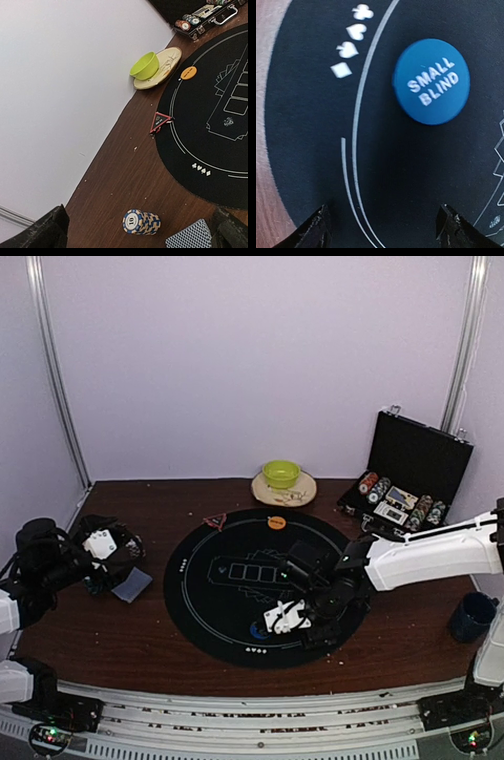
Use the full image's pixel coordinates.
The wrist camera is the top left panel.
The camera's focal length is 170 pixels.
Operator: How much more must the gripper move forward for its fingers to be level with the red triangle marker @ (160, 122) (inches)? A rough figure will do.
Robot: 12 inches
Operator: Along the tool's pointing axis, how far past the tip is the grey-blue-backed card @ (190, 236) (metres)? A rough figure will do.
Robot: 0.06 metres
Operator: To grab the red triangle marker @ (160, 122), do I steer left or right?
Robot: right
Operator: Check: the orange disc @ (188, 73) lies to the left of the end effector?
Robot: no
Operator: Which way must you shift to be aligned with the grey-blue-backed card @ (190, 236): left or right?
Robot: right
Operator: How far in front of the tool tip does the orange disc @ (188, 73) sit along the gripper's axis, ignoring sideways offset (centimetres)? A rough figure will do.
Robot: 40 centimetres
